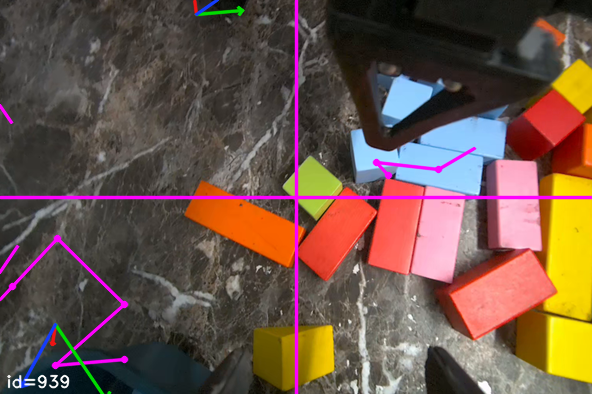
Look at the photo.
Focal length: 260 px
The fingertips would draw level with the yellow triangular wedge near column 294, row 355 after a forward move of 2 inches.
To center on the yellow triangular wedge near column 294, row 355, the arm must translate left.
